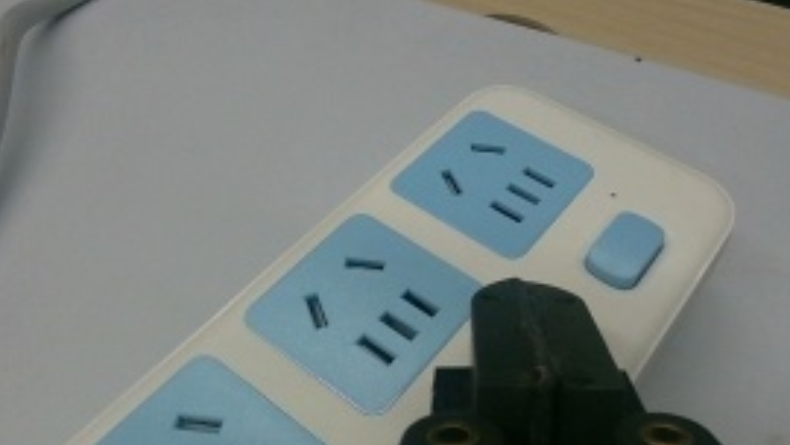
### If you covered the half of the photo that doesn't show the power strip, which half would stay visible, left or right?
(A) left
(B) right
A

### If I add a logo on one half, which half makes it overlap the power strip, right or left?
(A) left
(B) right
A

